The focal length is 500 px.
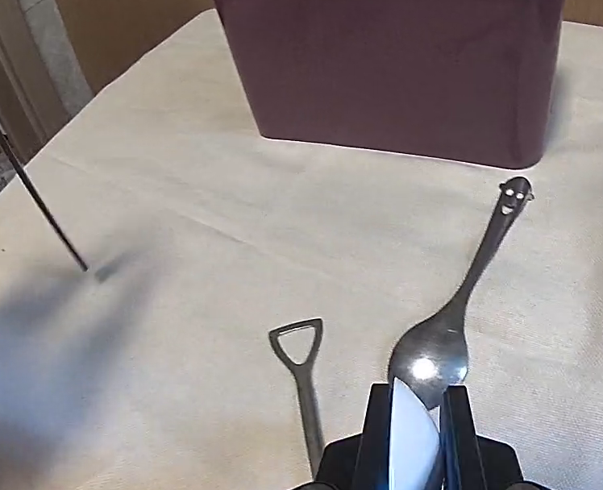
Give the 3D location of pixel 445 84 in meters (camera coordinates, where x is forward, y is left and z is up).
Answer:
(0.226, -0.067, 0.079)

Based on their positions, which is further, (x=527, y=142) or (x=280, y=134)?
(x=280, y=134)

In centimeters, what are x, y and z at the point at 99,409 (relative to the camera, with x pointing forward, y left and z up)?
(20.5, 9.6, -7.2)

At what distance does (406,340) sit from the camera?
187 mm

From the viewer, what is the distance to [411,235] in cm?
22.9

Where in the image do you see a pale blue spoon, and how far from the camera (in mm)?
(410, 454), 98 mm

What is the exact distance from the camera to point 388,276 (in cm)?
21.6

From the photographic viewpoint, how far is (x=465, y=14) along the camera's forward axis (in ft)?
0.634

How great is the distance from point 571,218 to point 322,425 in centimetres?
14.8

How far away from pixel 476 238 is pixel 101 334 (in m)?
0.190

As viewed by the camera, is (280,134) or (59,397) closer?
(59,397)

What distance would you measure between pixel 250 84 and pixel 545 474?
0.833ft

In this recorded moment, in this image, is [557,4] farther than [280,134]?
No

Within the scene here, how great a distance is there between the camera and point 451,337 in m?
0.184

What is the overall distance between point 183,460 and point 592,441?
153 mm

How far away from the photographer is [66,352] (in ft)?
0.766

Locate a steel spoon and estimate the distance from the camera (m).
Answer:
[455, 308], 0.194 m

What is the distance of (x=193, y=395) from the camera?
199 millimetres

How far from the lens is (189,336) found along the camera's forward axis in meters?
0.221
